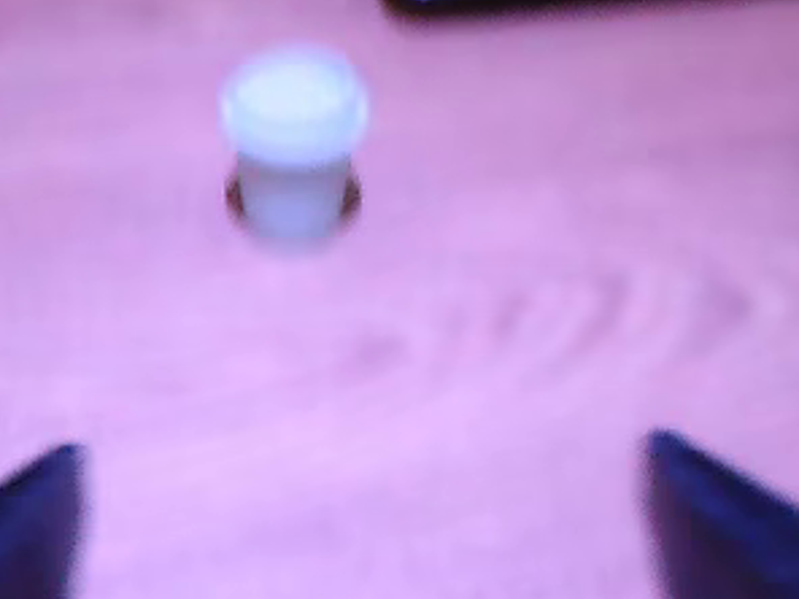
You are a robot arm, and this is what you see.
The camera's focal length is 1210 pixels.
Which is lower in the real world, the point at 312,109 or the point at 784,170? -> the point at 784,170
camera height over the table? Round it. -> 21 centimetres
